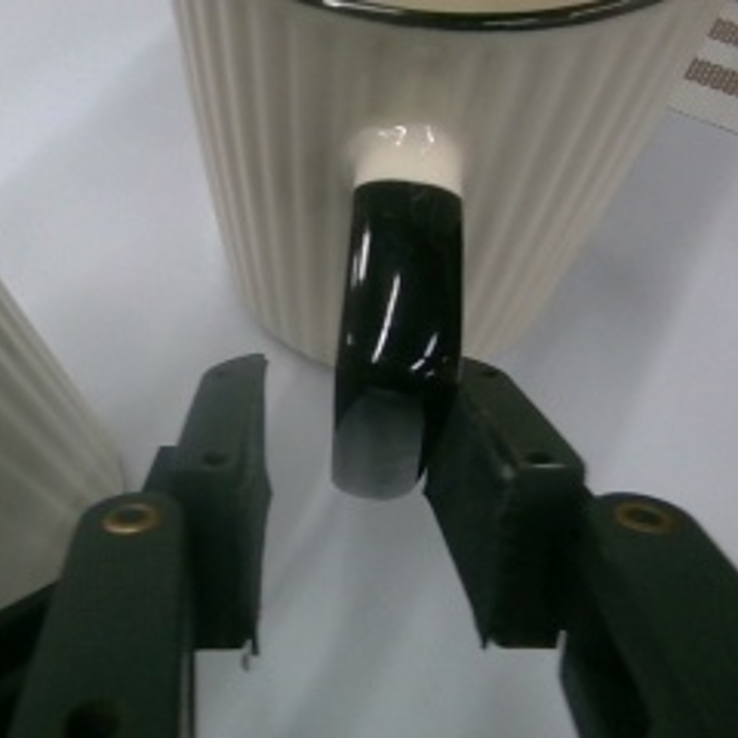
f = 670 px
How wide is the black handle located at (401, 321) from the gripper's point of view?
0.5 inches
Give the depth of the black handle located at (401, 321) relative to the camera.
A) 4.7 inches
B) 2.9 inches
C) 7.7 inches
B
